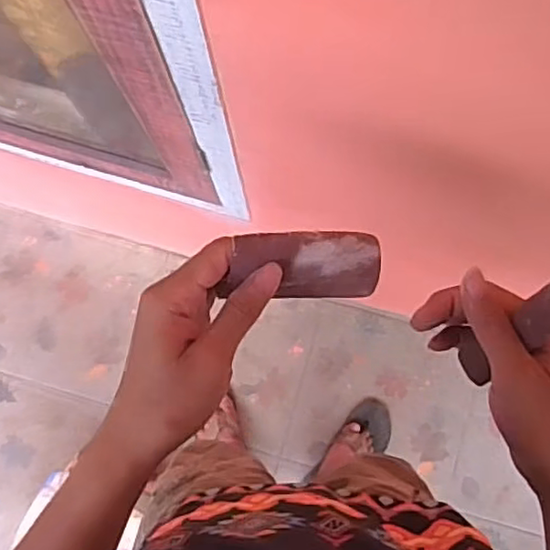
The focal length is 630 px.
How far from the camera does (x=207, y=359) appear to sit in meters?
0.347

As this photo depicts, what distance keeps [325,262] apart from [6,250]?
4.719 ft

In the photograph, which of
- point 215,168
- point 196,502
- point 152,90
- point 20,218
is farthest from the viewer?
point 20,218

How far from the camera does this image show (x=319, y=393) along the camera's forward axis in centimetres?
154.0

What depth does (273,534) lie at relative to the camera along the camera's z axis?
1.640 feet

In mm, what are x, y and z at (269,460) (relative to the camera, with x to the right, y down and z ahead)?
(-13, 442, 1511)

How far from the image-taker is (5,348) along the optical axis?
160.1cm

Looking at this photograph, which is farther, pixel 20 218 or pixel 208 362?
pixel 20 218

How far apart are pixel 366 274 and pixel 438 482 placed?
1.263 m

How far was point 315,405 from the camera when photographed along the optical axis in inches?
60.49

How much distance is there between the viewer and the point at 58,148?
3.114 ft

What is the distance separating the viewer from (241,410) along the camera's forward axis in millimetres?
1533

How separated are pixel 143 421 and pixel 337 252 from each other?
0.149 m

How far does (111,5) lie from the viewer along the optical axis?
43.9cm

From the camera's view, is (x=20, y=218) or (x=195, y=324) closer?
(x=195, y=324)

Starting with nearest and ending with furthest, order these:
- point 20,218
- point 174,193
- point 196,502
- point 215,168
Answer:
point 196,502 → point 215,168 → point 174,193 → point 20,218

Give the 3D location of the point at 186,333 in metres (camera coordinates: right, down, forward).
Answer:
(-0.048, 0.032, 0.346)

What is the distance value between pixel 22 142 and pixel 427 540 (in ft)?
2.531

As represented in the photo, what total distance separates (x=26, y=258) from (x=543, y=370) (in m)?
1.513

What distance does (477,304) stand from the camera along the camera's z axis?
359 mm

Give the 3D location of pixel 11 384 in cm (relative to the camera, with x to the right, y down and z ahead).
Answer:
(-65.4, 27.1, 159.5)

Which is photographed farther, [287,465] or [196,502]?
[287,465]

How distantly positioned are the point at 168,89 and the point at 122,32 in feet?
0.286
